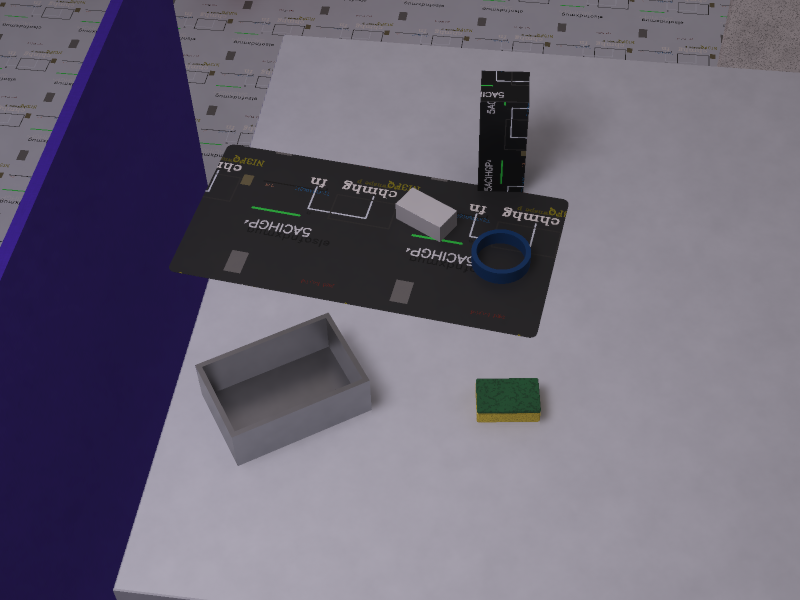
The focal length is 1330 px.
If I drew a straight line from the sponge at (508, 400) to the bin at (284, 388), how long would it be? Use a full sentence.

The bin at (284, 388) lies at a distance from the sponge at (508, 400) of about 0.32 meters.

the depth at pixel (260, 351)? Use a full sentence.

Looking through the camera, pixel (260, 351) is about 1.90 meters away.

Would you say pixel (407, 278) lies more than 1 meter from where the camera is? True or false?

true

What's the distance to pixel (375, 73) from the camera position? Use a full sentence.

The depth at pixel (375, 73) is 2.36 meters.

What's the camera depth reading for the bin at (284, 388)? Use a full sentence.

The range from the camera to the bin at (284, 388) is 1.92 meters.

